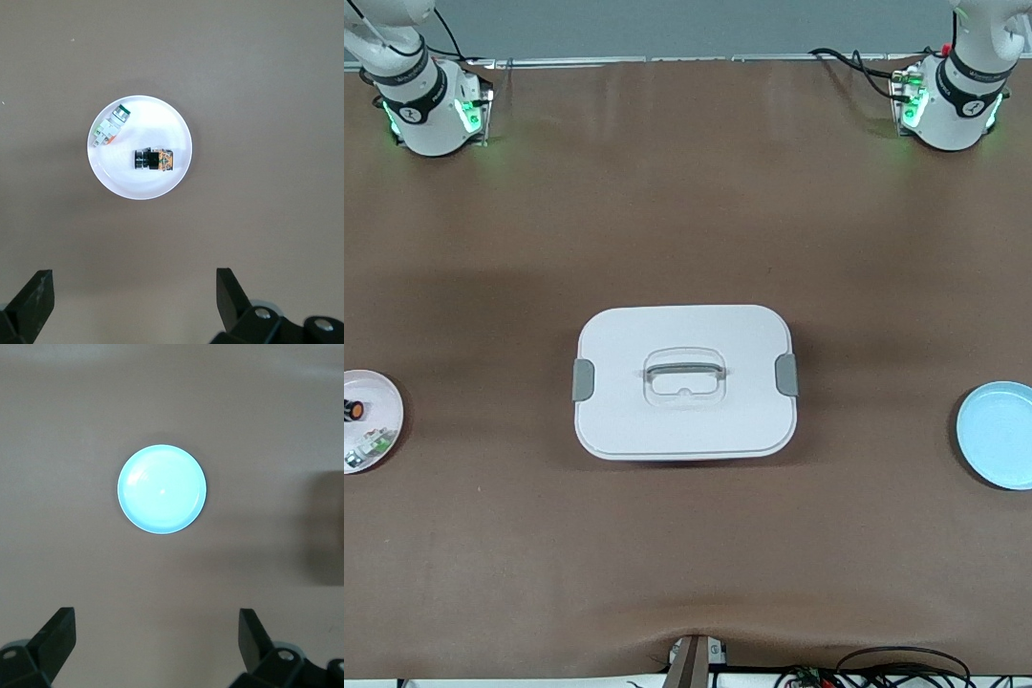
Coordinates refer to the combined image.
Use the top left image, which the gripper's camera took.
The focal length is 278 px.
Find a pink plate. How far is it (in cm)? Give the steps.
Location: (140, 187)
Endpoints: (87, 147), (192, 147)
Apparent size = 192 − 87 = 105 px
True size ≈ 18.5 cm
Depth = focal length × true size ÷ apparent size = 278 × 18.5 ÷ 105 = 49.0 cm
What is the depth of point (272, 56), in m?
0.460
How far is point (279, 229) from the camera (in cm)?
53.2
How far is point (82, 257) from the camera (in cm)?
55.8
